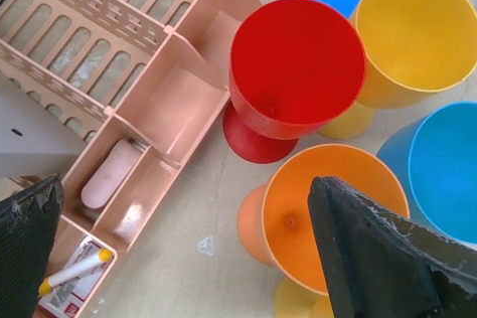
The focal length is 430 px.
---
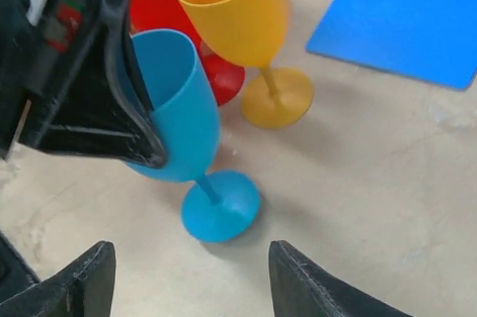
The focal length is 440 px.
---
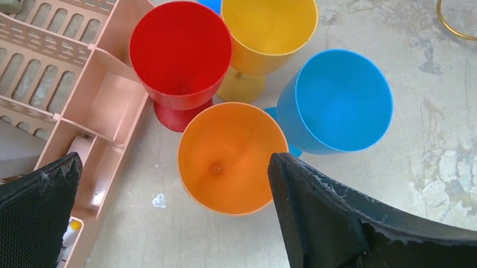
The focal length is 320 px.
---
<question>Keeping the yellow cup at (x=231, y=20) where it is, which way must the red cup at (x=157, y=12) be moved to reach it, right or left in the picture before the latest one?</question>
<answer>right</answer>
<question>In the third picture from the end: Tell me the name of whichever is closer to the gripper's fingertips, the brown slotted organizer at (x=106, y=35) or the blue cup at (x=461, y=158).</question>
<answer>blue cup</answer>
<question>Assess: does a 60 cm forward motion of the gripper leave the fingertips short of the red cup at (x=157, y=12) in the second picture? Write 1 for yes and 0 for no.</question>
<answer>0</answer>
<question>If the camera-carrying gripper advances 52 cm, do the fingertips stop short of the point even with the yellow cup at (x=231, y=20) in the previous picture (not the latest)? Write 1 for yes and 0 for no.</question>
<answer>0</answer>
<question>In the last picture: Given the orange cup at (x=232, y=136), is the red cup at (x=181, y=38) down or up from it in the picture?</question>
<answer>up</answer>
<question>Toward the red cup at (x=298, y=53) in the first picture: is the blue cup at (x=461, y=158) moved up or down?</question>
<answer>up</answer>
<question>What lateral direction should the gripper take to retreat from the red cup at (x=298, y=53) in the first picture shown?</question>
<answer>left</answer>
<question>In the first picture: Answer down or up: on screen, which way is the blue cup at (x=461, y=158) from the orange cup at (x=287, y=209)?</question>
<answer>up</answer>
